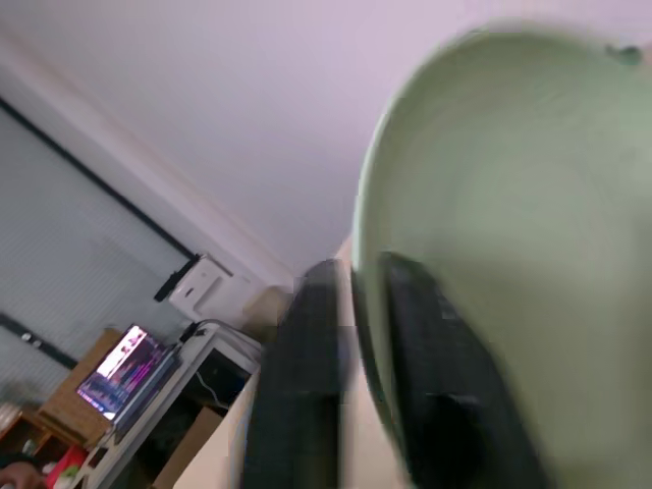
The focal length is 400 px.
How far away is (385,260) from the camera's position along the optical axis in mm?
91

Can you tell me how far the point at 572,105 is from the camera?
14.6 centimetres

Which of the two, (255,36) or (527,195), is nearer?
(527,195)

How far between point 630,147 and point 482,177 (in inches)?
2.73

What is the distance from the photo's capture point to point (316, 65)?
829 millimetres

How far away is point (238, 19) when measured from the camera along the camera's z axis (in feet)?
2.735

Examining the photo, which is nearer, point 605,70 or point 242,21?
point 605,70

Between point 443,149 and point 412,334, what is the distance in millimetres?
73

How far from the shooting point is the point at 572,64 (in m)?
0.142

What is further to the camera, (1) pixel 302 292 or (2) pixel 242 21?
(2) pixel 242 21

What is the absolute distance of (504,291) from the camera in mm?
118

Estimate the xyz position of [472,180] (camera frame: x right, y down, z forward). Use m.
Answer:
(0.049, -0.021, 0.130)

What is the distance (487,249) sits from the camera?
0.403ft

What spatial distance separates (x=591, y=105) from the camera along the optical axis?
0.148 m

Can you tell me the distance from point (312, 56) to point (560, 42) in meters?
0.757

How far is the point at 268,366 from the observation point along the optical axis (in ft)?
0.222

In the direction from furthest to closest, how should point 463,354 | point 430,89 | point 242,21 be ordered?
point 242,21 → point 430,89 → point 463,354

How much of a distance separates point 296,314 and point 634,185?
0.148 metres

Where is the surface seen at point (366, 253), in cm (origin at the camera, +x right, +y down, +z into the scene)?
(1.0, 0.2, 9.1)

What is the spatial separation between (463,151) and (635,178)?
0.254 ft

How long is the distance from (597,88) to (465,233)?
84mm

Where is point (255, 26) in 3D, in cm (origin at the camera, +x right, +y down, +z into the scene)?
(-13.7, -45.3, 82.8)

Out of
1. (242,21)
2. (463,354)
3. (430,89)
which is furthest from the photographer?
(242,21)
